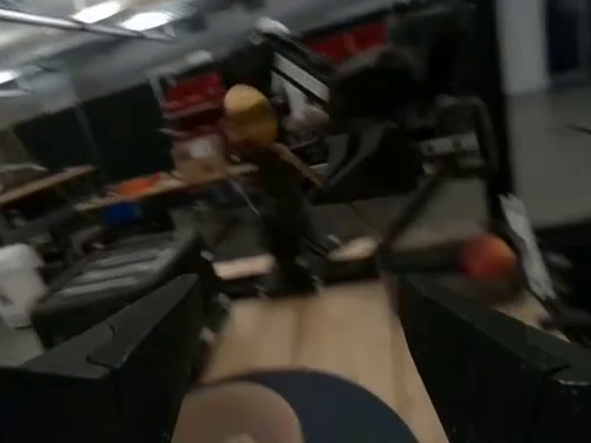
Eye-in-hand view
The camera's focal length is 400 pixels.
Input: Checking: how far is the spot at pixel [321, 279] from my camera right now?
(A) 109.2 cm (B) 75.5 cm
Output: B
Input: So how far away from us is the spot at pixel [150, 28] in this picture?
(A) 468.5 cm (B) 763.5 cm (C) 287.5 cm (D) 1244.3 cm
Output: A
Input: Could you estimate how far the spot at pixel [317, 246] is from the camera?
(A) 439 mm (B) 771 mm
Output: B
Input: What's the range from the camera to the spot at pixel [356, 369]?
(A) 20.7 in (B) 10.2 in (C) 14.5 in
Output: A
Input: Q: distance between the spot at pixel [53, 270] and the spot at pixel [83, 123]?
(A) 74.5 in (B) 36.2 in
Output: A
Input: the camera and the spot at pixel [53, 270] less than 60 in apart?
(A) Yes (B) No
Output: B
